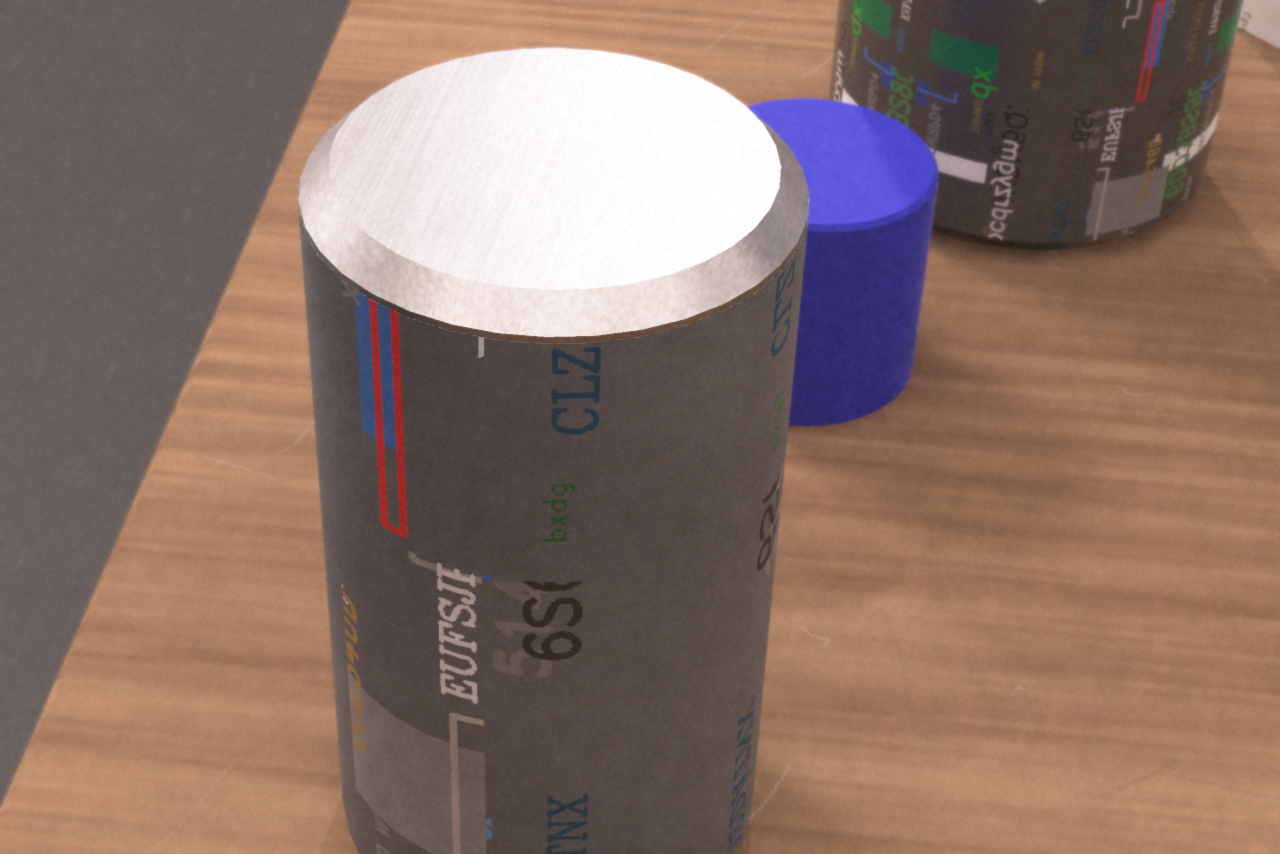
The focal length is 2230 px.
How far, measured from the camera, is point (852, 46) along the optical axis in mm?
488

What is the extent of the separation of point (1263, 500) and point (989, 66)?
106mm

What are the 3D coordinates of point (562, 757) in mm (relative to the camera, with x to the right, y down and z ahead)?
(-11, 46, 309)

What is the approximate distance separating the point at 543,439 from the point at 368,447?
0.026 meters

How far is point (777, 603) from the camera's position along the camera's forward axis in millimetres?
401

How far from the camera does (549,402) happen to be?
0.270m

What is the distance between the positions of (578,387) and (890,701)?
13.6cm

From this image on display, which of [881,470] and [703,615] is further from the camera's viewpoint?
[881,470]

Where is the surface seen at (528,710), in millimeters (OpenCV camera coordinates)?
(-15, 39, 303)

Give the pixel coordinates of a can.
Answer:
(550,450)

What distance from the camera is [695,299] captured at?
26.8cm

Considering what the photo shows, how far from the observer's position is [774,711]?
1.248ft

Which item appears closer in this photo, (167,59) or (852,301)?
(852,301)

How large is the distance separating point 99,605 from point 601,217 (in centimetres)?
16.0

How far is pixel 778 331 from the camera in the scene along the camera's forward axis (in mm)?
284

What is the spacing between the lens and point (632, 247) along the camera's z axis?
0.272 metres

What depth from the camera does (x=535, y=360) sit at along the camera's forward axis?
0.266m

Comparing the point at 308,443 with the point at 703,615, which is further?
the point at 308,443
